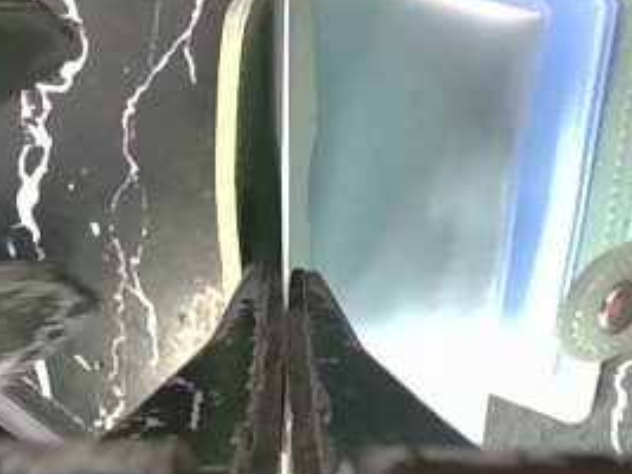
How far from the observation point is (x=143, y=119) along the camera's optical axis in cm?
26.0

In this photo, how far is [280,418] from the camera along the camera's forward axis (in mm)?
90

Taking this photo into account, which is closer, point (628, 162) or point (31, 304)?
point (31, 304)

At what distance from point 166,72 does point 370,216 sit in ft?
0.246

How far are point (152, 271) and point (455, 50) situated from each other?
0.414 feet

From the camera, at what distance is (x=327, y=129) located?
0.205 meters

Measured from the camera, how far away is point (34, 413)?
1.140 feet

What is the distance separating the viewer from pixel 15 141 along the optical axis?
297 millimetres

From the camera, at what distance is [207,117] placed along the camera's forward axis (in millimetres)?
247

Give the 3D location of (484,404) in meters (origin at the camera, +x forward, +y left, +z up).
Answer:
(0.229, -0.041, -0.040)

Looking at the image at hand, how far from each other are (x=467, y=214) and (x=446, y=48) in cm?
3.8

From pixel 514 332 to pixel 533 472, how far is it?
0.611 feet

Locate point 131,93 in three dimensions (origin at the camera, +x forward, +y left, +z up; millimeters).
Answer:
(260, 52, 41)

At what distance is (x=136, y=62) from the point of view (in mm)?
254

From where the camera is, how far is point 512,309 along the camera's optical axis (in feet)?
0.707

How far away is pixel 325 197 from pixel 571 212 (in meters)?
0.054

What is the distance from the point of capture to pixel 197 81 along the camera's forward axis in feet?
0.802

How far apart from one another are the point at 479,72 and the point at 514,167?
22 mm

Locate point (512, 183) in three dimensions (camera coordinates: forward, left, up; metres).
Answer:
(0.204, -0.043, 0.012)
